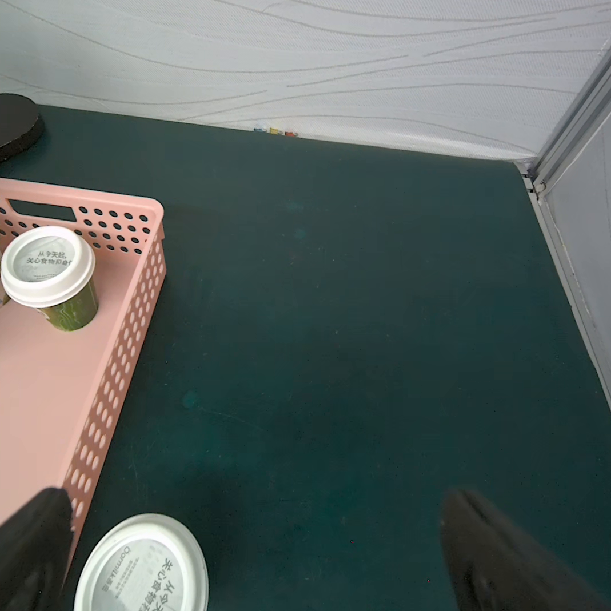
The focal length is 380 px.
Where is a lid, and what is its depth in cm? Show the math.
Position in the image: (141, 595)
Edge pixels: (79, 579), (207, 579)
Span in pixels = 207 − 79 = 128 px
Physical span ≈ 7.0 cm
Distance from the camera = focal length × physical span ÷ span in pixels = 380 × 7.0 ÷ 128 = 20.8 cm
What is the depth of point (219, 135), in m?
0.574
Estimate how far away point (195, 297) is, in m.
0.410
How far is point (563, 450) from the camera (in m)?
0.339
